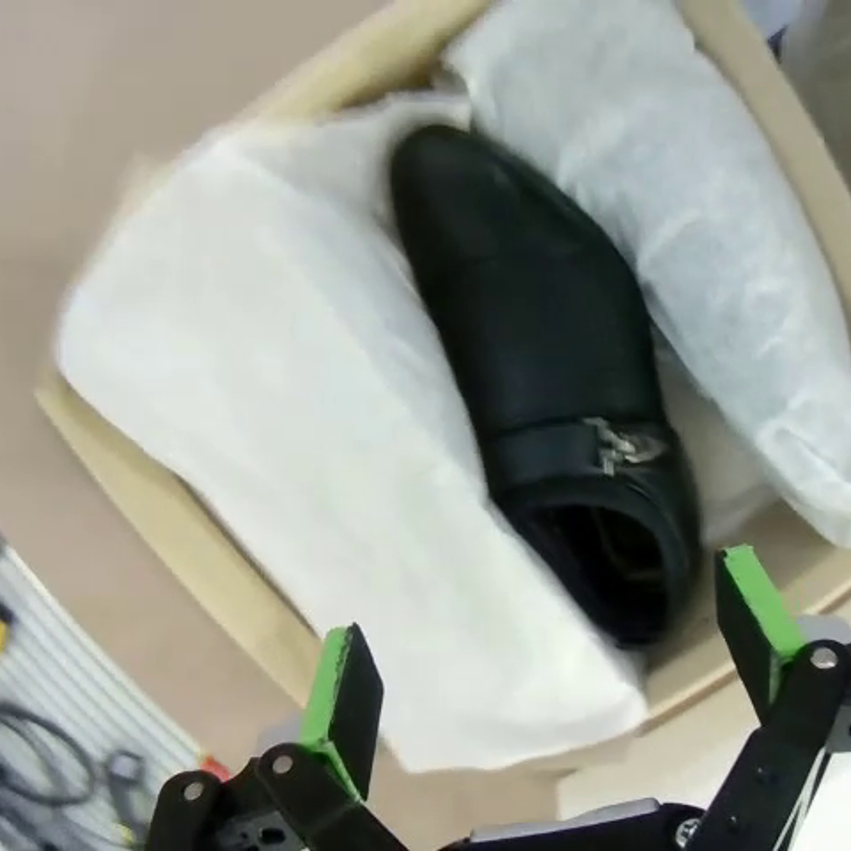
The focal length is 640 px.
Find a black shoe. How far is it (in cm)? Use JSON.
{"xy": [530, 296], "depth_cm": 27.2}
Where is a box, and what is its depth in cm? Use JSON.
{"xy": [385, 54], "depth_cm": 22.7}
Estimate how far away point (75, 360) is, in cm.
31.5
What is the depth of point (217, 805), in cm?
8.7
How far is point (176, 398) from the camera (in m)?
0.31
